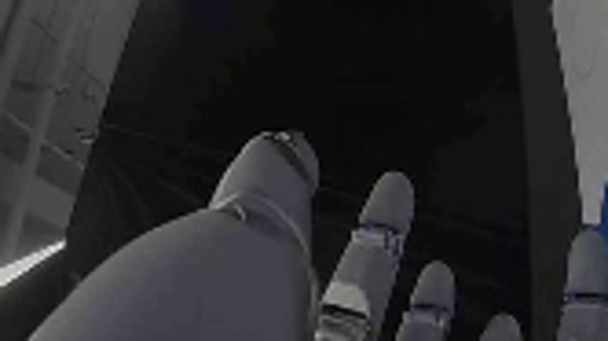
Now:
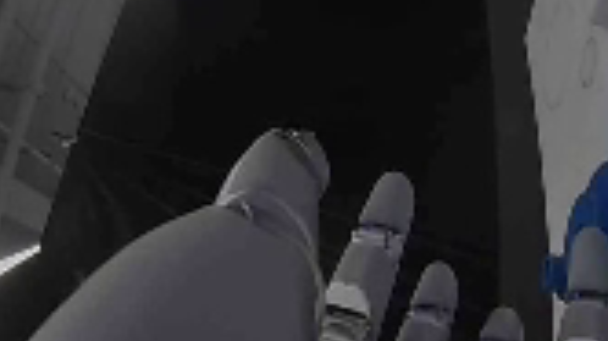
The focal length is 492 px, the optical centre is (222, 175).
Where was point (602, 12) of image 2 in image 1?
out of view
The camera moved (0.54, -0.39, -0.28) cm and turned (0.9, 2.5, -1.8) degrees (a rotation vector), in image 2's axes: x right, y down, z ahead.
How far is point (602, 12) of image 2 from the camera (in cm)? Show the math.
In image 1: out of view, so can't triangulate
Estimated depth ≈ 18.7 cm
